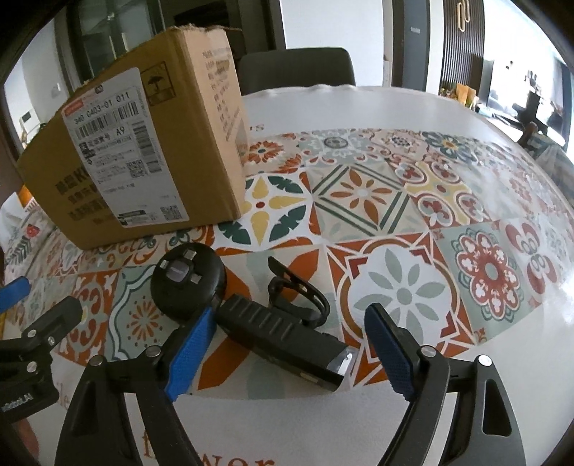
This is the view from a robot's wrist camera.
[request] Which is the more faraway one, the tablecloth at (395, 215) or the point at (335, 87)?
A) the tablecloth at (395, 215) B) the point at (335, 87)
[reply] B) the point at (335, 87)
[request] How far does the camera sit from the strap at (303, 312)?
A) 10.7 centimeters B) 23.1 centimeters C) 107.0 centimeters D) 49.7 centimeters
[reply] A) 10.7 centimeters
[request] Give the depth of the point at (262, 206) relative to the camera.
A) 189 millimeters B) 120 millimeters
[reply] A) 189 millimeters
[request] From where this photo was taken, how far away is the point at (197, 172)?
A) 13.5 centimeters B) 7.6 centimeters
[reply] A) 13.5 centimeters
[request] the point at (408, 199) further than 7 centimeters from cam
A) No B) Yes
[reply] B) Yes
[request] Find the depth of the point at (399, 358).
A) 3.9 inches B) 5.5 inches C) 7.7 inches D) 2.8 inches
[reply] D) 2.8 inches
